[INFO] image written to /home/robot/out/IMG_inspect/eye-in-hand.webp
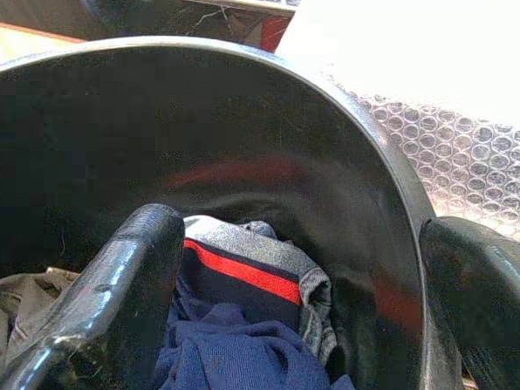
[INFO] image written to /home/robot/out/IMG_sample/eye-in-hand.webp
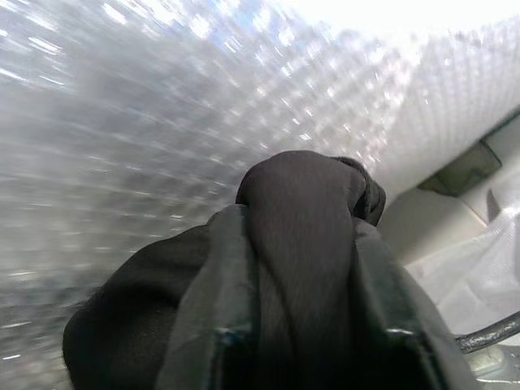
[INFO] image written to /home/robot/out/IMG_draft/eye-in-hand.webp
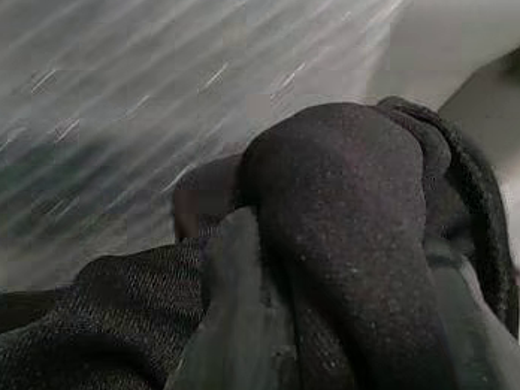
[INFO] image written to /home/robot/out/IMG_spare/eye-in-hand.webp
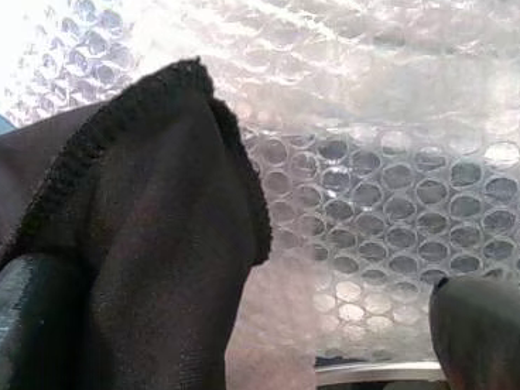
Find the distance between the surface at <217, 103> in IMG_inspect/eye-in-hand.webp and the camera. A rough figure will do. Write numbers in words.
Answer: eight inches
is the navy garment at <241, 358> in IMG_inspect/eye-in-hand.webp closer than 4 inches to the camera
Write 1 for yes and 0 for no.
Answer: 0
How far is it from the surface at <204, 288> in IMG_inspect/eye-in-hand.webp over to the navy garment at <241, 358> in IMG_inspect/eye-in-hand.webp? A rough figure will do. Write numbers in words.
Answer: four inches
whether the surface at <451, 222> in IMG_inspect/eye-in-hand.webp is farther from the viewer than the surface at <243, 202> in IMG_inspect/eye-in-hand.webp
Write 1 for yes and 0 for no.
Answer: 0
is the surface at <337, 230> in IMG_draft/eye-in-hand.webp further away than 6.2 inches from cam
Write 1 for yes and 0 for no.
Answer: 0
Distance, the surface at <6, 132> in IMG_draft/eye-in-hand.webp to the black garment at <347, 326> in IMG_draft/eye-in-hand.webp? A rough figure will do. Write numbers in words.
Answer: five inches
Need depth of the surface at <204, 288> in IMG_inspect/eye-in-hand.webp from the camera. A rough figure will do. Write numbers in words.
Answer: eleven inches
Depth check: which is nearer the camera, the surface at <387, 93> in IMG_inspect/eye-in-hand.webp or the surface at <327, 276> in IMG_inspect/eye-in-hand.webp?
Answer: the surface at <387, 93> in IMG_inspect/eye-in-hand.webp
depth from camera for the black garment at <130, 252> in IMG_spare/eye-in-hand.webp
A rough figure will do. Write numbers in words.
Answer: three inches
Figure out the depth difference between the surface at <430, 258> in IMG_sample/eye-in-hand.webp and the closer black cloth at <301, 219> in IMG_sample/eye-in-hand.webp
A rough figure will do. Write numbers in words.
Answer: sixteen inches
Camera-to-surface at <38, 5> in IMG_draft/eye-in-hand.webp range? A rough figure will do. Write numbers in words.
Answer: six inches
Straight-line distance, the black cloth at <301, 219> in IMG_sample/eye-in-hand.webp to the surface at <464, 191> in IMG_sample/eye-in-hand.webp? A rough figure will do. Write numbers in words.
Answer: twenty-one inches
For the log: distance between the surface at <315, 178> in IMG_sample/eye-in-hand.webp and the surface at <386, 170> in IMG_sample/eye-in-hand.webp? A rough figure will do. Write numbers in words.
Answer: seven inches
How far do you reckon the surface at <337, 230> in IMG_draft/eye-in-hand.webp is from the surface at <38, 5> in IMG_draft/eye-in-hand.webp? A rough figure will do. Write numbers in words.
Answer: four inches
